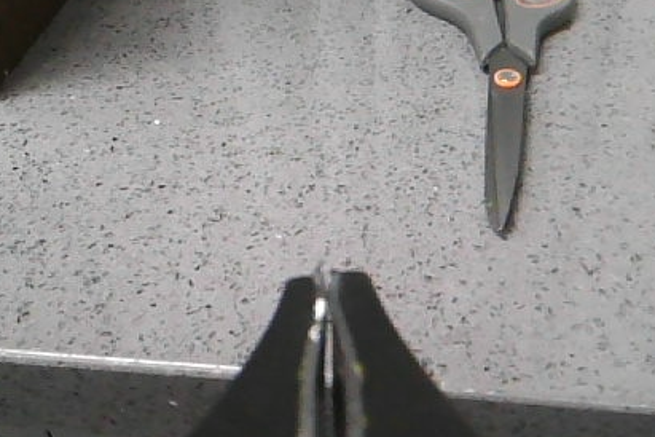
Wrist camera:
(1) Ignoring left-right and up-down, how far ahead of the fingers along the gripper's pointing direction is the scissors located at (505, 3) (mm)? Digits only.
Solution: 261
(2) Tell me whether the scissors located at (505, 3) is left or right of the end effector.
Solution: right
